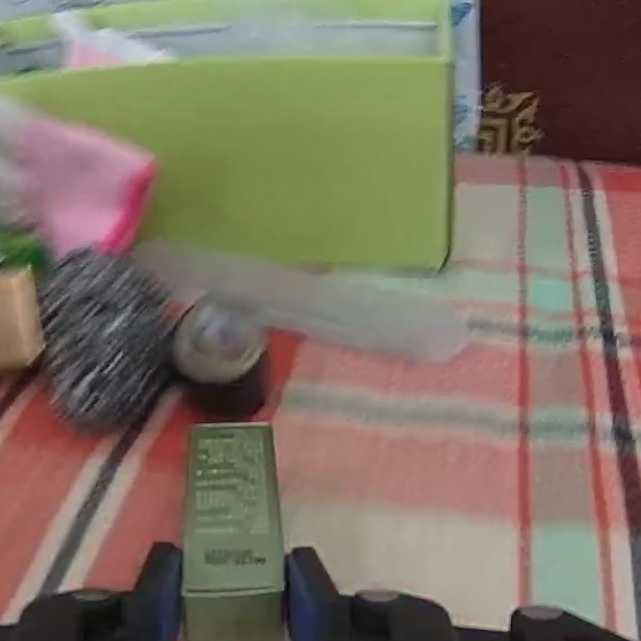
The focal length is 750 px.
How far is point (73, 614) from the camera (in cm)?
9.0
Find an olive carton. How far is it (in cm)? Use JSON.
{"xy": [232, 523], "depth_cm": 14.1}
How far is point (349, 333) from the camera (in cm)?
26.0
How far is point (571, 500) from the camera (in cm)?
19.3
